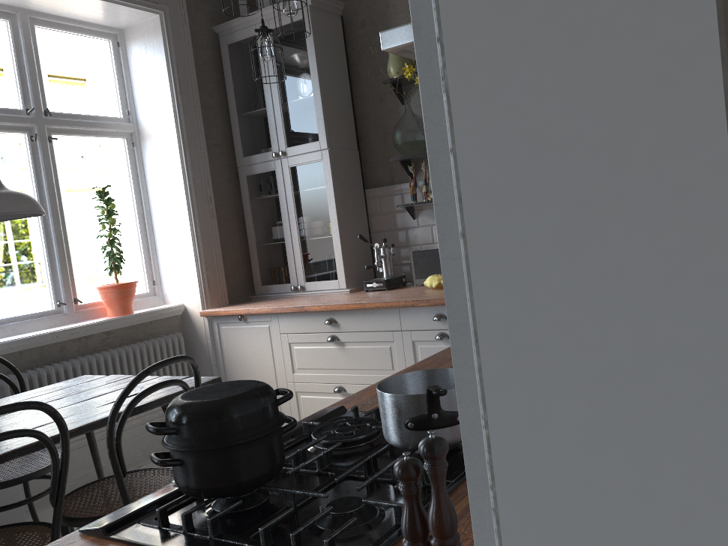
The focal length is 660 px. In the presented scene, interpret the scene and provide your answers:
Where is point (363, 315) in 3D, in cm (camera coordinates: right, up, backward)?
(0, -24, -369)

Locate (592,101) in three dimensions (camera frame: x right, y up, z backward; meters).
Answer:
(0.14, 0.10, -0.40)

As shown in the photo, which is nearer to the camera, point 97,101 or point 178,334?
point 178,334

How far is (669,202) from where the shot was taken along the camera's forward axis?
38 centimetres

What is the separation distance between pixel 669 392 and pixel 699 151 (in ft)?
0.47

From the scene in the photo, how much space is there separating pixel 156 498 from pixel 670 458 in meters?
0.89

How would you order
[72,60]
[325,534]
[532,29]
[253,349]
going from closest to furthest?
[532,29], [325,534], [253,349], [72,60]

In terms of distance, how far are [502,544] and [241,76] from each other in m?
4.49

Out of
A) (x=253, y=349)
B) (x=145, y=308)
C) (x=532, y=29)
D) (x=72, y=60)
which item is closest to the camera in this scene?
(x=532, y=29)

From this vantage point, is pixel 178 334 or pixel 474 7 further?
pixel 178 334

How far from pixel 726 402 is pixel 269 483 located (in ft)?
2.86

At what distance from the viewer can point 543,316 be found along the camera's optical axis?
16.9 inches

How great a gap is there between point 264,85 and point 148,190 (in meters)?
1.06

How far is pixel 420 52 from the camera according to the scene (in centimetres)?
51

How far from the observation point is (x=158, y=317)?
4380mm

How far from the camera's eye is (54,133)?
4.10 metres

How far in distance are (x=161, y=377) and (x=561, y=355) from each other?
2701 mm

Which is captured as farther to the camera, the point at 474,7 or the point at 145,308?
the point at 145,308

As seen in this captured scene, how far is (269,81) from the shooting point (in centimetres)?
443

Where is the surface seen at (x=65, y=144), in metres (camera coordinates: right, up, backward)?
(-3.52, 1.52, -8.05)

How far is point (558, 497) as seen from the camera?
44cm

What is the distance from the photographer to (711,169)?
1.19 ft

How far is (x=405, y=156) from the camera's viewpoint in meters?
4.14
